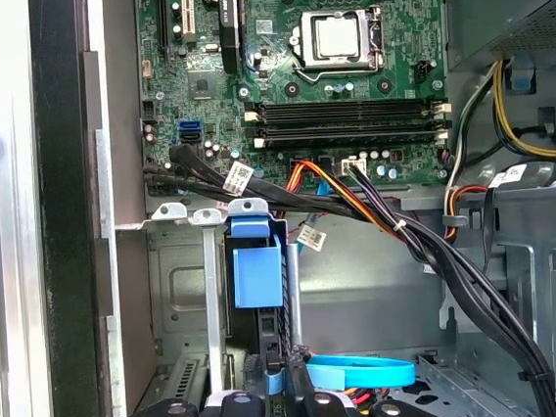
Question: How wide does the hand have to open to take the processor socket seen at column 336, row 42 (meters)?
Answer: 0.049 m

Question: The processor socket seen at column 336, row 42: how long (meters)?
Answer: 0.075 m

